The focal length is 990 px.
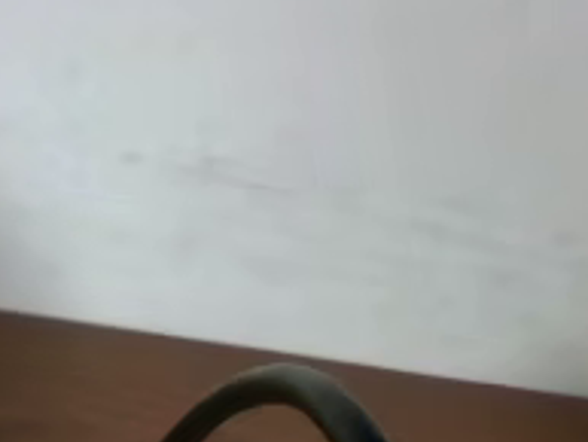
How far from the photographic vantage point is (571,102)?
48.5 centimetres

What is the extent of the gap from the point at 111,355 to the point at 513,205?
24.6cm

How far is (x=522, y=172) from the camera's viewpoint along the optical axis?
52.3 cm

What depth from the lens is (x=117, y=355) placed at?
601mm

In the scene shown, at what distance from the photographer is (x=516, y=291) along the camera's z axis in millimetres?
607

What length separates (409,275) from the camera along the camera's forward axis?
588 mm

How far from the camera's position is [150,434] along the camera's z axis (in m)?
0.576

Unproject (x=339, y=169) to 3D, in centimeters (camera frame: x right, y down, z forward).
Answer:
(2.5, -2.5, 51.5)

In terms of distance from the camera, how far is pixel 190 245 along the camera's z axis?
21.85 inches

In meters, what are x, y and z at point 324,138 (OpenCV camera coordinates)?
(0.017, -0.039, 0.498)

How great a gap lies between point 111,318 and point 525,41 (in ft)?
0.957

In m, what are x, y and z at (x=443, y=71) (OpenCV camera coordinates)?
(0.070, -0.069, 0.467)

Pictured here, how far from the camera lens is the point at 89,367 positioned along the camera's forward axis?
1.931 ft

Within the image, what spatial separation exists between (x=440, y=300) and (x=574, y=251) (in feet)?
0.291

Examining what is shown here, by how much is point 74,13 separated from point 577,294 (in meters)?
0.342

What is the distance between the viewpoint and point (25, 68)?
18.13 inches
